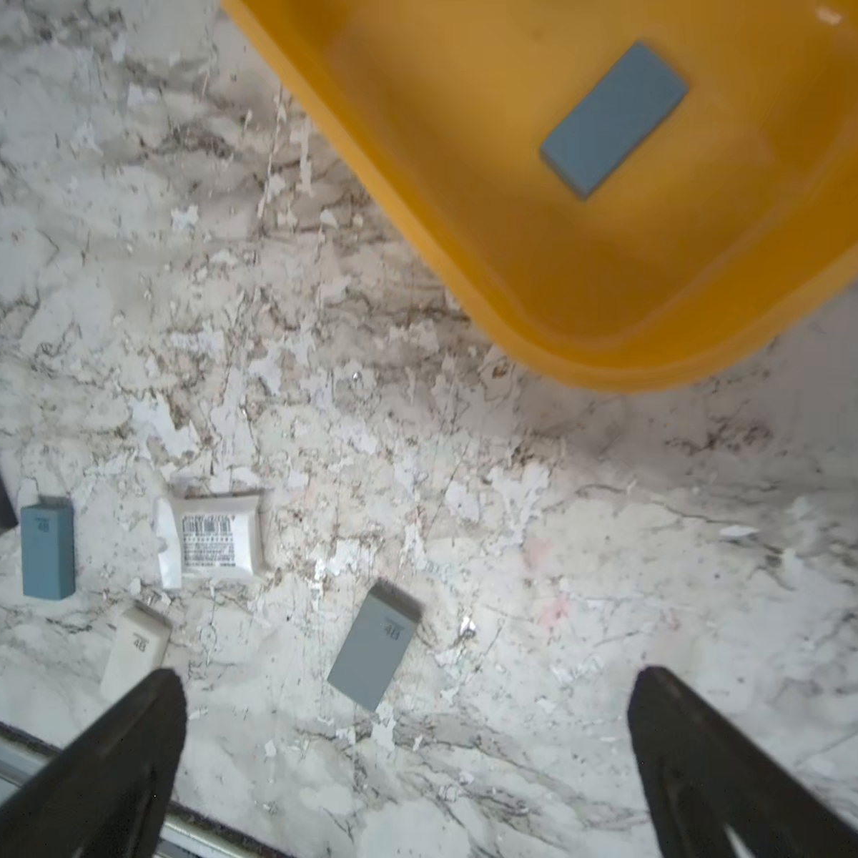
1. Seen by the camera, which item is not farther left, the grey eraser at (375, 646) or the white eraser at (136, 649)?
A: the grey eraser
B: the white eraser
A
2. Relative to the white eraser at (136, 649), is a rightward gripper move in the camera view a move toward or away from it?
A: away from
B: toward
A
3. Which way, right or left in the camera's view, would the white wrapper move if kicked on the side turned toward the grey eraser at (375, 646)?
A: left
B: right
A
